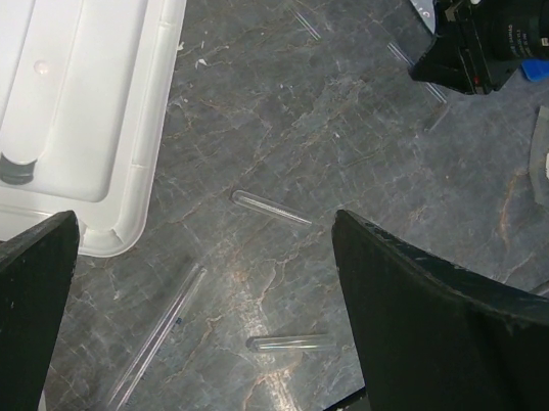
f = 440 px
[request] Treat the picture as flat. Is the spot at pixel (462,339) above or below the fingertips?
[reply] Below
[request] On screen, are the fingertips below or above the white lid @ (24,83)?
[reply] Below
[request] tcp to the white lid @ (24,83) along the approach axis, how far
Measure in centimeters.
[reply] 20.9 cm
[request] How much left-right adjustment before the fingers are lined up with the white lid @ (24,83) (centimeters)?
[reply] Left: 15.3 cm
